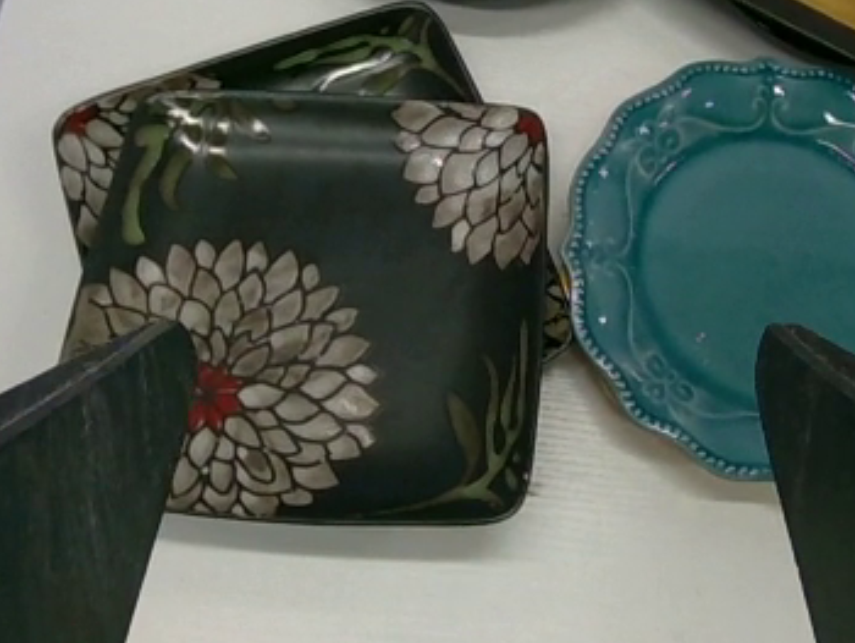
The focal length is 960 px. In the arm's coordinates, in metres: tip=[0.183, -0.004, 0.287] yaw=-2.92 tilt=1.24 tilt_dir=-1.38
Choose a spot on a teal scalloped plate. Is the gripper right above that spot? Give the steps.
Teal scalloped plate: pixel (751, 196)
Spot straight below the gripper: (446, 487)
Offset right in the image ≈ 0.141 m
Offset up in the image ≈ 0.137 m
Image right, in the arm's axes = (cos(yaw), sin(yaw)) = (cos(-2.92), sin(-2.92)) = (-0.976, -0.220)
Image up, in the arm's axes = (-sin(yaw), cos(yaw)) = (0.220, -0.976)
Move = offset right * image right + offset up * image up = 0.141 * (-0.976, -0.220) + 0.137 * (0.220, -0.976) = (-0.107, -0.165) m
New position = tip + move = (0.183, -0.004) + (-0.107, -0.165) = (0.076, -0.169) m
Distance to move = sqrt((-0.107)^2 + (-0.165)^2) = 0.197 m
Lined up (within 0.02 m)? 0.197 >= 0.02, so no
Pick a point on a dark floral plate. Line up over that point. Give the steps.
Dark floral plate: pixel (343, 245)
Spot straight below the gripper: (446, 487)
Offset right in the image ≈ -0.048 m
Offset up in the image ≈ 0.106 m
Image right, in the arm's axes = (cos(yaw), sin(yaw)) = (cos(-2.92), sin(-2.92)) = (-0.976, -0.220)
Image up, in the arm's axes = (-sin(yaw), cos(yaw)) = (0.220, -0.976)
Move = offset right * image right + offset up * image up = -0.048 * (-0.976, -0.220) + 0.106 * (0.220, -0.976) = (0.070, -0.093) m
New position = tip + move = (0.183, -0.004) + (0.070, -0.093) = (0.253, -0.097) m
Distance to move = sqrt(0.070^2 + (-0.093)^2) = 0.116 m
Lined up before the move (within 0.02 m)? 0.116 >= 0.02, so no
